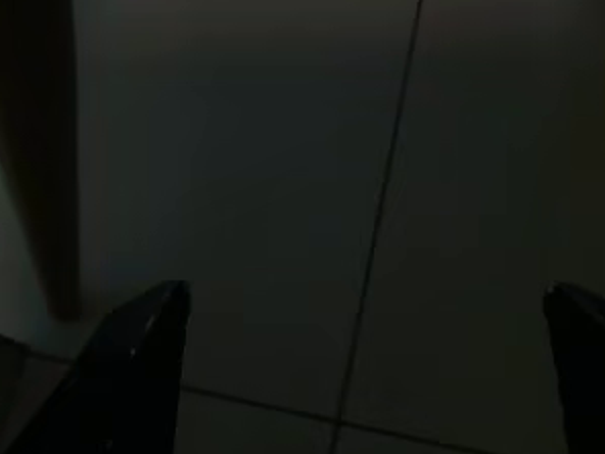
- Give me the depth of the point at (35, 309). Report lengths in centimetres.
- roughly 70.8 cm
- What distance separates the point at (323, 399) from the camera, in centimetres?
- roughly 69.5 cm
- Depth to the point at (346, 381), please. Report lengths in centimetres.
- roughly 70.1 cm
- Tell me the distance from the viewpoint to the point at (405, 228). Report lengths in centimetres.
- roughly 73.7 cm
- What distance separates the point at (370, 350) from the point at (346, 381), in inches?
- roughly 1.3 in
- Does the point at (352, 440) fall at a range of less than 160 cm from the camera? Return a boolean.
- true
